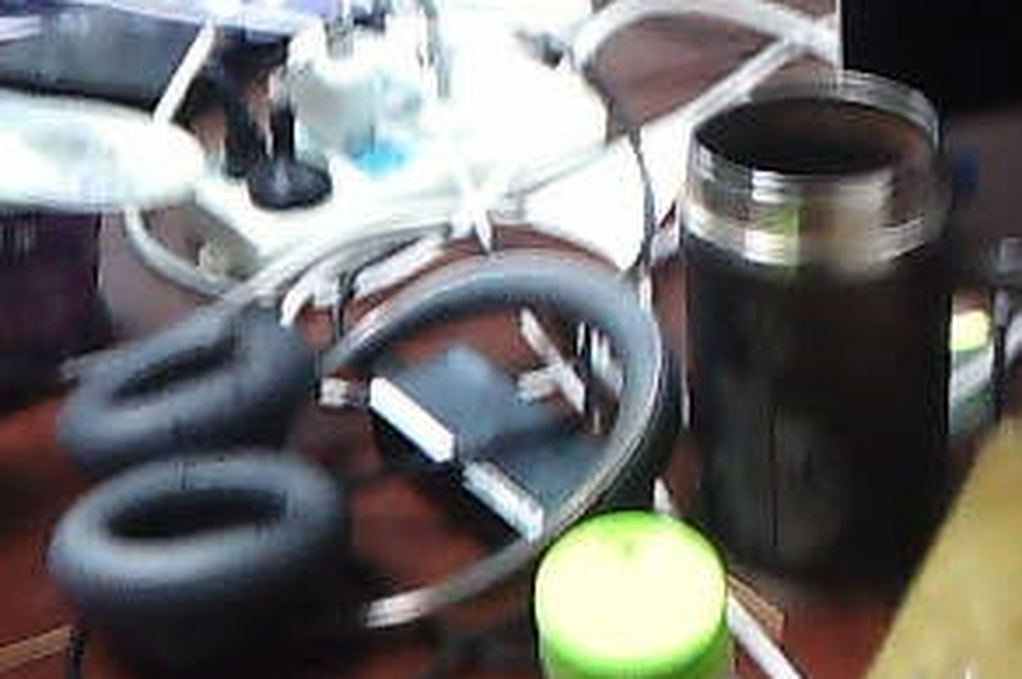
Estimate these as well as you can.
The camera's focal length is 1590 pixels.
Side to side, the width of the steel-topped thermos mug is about 3.0 inches.
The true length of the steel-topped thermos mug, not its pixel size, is 6.3 inches.
